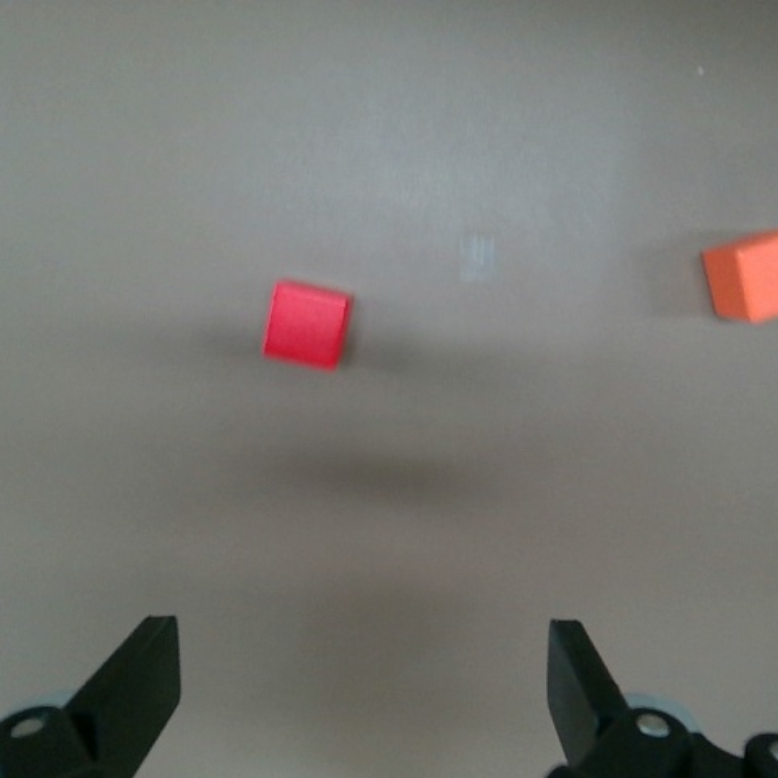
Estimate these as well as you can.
<question>How far would the fingers have to move in a straight line to touch the red block at (308, 316)? Measure in centimetres.</question>
<answer>29 centimetres</answer>
